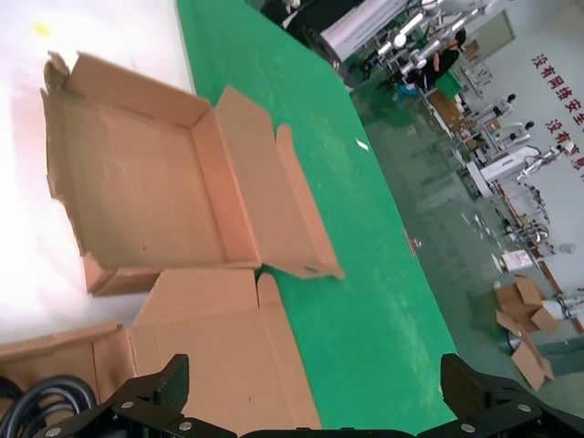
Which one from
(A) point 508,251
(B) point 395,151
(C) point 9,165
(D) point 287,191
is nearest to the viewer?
(C) point 9,165

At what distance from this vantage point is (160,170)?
1.455ft

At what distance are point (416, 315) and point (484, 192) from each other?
509.3cm

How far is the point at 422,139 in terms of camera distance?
182.09 inches

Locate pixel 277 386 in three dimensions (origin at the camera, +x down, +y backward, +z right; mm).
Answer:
(182, -390, -17)

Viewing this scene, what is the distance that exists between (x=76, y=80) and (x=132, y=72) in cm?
5.9

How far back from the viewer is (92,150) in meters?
0.386

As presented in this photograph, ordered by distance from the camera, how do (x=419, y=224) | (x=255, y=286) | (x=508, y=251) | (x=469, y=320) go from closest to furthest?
(x=255, y=286) → (x=469, y=320) → (x=419, y=224) → (x=508, y=251)

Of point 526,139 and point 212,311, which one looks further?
point 526,139

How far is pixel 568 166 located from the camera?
4.852 metres

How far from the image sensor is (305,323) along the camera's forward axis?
1.592ft

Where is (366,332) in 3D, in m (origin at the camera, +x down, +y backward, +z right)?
(0.181, -0.576, 0.117)

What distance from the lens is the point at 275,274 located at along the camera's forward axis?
487mm

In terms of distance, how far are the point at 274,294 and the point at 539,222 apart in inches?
224.70

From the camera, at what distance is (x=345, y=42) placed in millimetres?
2663

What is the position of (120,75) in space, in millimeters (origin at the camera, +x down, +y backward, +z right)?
(-165, -402, -196)

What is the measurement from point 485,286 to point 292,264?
3517 mm

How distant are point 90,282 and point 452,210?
13.585ft

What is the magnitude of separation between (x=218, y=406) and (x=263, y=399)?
0.061 metres

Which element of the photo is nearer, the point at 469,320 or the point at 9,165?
the point at 9,165

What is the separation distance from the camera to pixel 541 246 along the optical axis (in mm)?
4939

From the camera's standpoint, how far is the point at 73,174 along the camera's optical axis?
1.170 ft

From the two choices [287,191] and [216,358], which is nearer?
[216,358]
